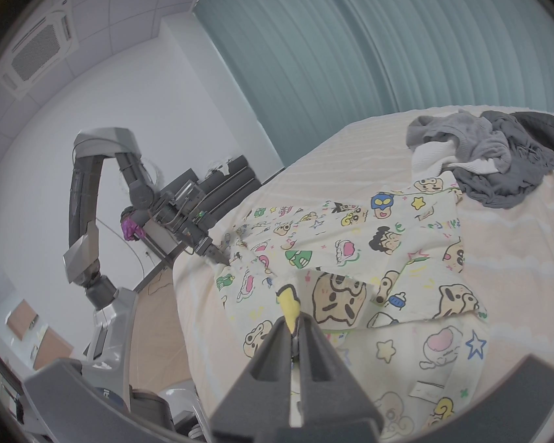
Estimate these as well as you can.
Operator: More than 78 cm between the camera and the spot at pixel (156, 297)?
1. Yes 2. No
Robot: 1. Yes
Operator: what depth is the spot at pixel (164, 360) at
1. 78 cm 2. 131 cm 3. 219 cm
Robot: 1. 78 cm
Operator: If you measured from the camera, would the spot at pixel (358, 147) or the spot at pixel (163, 358) be closer?
1. the spot at pixel (163, 358) 2. the spot at pixel (358, 147)
Robot: 2. the spot at pixel (358, 147)
Operator: Camera distance of the spot at pixel (287, 145)?
1. 222 cm 2. 154 cm 3. 107 cm 4. 321 cm
Robot: 1. 222 cm
